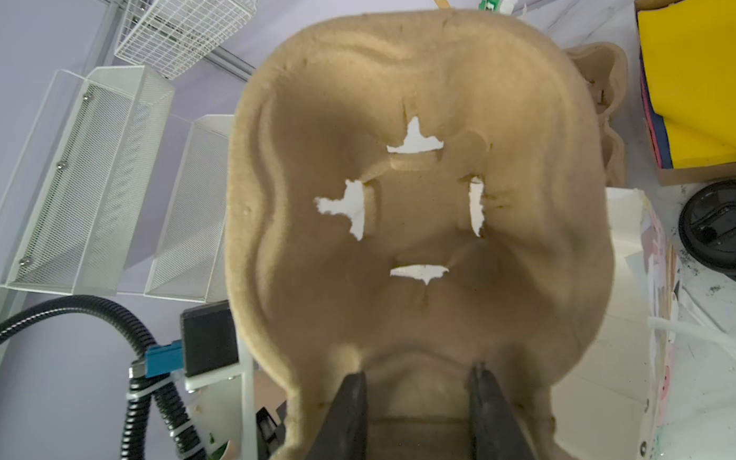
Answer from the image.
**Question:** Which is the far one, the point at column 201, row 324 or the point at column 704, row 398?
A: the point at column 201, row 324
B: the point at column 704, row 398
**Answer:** B

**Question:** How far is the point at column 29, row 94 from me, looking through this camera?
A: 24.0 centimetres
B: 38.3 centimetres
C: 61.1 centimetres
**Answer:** C

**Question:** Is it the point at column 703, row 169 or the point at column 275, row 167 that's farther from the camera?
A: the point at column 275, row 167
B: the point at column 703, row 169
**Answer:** B

